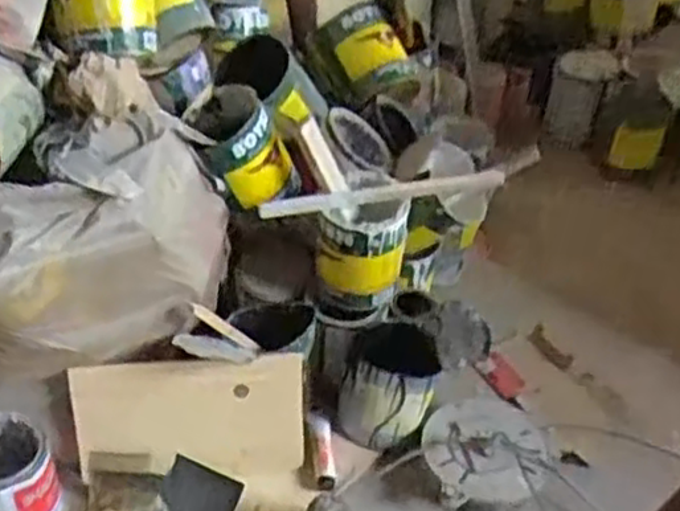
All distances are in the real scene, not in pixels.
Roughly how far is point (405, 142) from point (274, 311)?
435 mm

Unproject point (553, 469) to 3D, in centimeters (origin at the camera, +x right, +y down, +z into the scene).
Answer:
(38.7, 39.1, 162.6)

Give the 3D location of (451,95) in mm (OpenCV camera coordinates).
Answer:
(262, -377, 2185)

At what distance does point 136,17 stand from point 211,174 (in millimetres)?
283

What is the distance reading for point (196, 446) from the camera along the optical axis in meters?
1.55

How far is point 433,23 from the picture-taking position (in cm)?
225.9

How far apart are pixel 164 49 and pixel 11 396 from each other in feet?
2.22

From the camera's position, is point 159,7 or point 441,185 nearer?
point 159,7

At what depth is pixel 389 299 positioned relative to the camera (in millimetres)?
1689

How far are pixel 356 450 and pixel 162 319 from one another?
1.503 feet

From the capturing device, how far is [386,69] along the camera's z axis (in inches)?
72.36

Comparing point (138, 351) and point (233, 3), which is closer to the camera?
point (138, 351)

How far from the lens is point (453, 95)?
2194 mm

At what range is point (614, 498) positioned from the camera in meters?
1.58

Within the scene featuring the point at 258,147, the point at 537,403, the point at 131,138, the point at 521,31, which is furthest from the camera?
the point at 521,31

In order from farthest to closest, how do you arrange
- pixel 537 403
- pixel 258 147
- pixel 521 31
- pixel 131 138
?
pixel 521 31 → pixel 537 403 → pixel 258 147 → pixel 131 138

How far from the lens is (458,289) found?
6.758 feet

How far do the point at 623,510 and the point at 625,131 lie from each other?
0.99m

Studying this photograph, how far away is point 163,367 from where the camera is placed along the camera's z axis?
1.48 metres

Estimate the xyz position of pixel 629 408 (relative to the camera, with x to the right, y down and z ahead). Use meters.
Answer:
(0.556, 0.299, 1.757)

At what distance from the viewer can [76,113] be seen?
134.6 centimetres

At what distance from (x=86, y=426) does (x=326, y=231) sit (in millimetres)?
552

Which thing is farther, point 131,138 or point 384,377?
point 384,377
